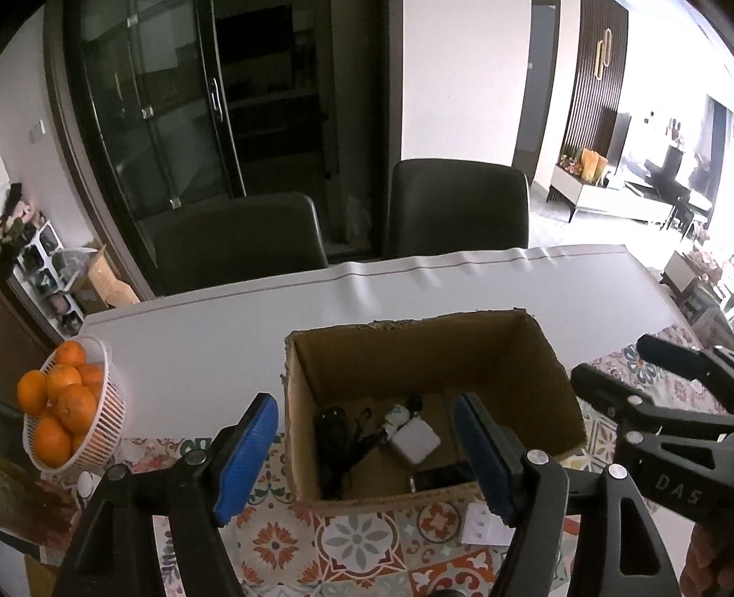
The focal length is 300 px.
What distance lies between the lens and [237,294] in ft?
1.690

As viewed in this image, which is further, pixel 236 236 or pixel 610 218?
pixel 610 218

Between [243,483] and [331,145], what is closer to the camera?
[243,483]

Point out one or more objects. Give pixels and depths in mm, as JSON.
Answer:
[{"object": "worktop", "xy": [212, 340], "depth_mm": 442}, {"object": "cardboard box", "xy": [432, 407], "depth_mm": 352}]

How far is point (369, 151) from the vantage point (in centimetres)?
139.5

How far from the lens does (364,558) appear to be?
0.232 metres

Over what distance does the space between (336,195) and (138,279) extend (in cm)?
126.8

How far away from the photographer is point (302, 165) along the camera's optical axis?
2.671m

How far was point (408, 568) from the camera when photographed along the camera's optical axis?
22.1cm

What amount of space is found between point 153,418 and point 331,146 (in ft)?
4.599

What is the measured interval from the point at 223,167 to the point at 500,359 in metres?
1.373

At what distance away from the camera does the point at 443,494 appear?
16.3 cm

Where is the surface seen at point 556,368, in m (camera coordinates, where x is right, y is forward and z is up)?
(0.170, 0.226, -0.059)

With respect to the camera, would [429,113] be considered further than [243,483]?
Yes

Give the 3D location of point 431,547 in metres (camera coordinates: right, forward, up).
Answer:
(0.071, 0.238, -0.266)

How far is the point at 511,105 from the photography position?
1088mm

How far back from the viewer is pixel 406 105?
1060 mm

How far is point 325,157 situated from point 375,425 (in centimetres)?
140.6
